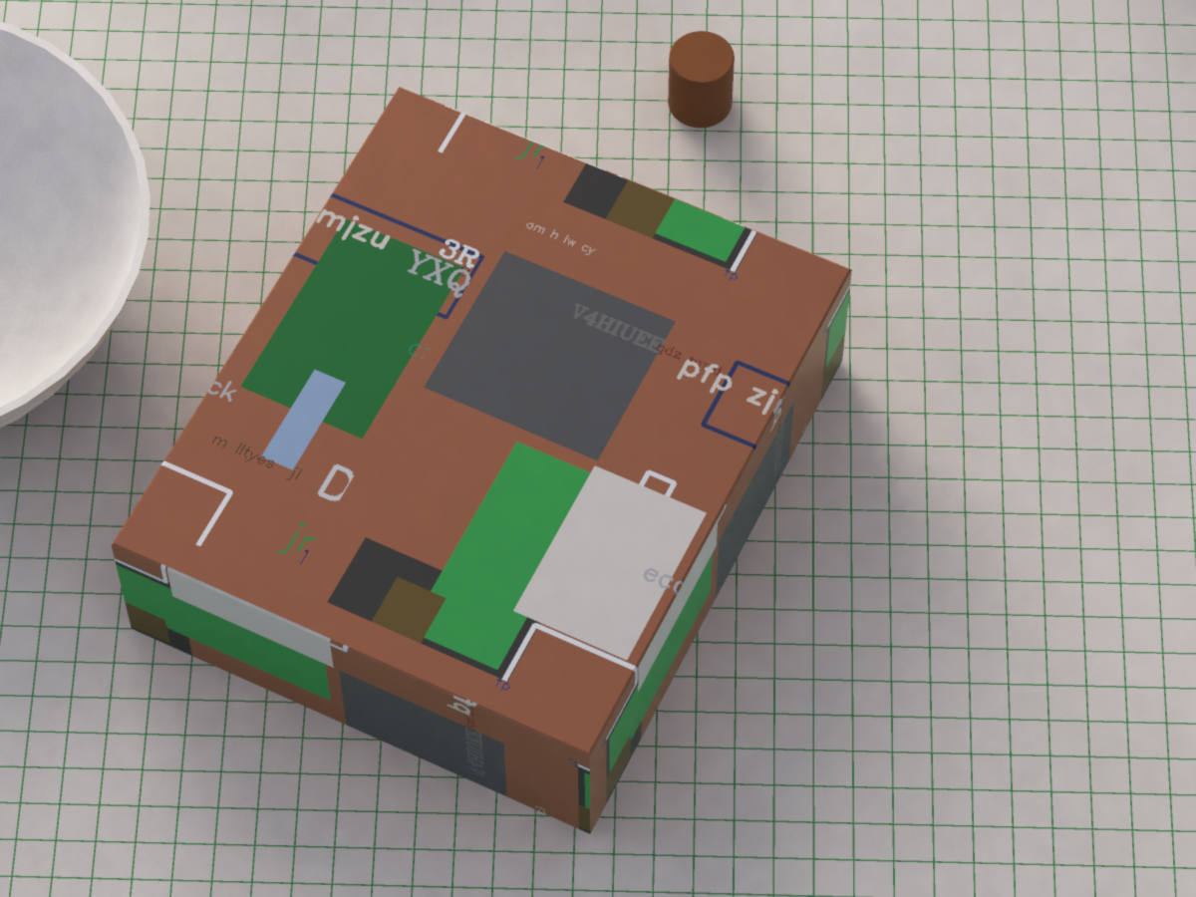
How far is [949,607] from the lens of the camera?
4.079 ft

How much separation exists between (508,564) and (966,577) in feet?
0.541

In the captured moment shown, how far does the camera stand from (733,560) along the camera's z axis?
124.6cm

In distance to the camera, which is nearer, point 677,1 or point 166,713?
point 166,713

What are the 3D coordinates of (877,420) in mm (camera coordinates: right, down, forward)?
(96, -10, 1279)

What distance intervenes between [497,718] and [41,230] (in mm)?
273

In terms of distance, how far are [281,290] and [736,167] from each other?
0.187 m

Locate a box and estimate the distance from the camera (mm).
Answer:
[486, 455], 1204 mm

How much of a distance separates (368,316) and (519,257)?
0.179 ft

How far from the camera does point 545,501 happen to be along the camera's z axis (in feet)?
3.921

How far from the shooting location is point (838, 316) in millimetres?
1251

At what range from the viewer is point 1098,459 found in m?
1.271

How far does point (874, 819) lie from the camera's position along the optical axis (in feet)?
3.953

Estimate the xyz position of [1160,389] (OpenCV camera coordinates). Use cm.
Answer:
(19.3, -2.0, 128.5)

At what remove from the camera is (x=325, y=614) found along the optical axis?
1.175m

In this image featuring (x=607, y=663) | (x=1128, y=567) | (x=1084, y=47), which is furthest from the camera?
(x=1084, y=47)

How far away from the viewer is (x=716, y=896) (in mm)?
1192

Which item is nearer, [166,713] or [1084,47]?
[166,713]
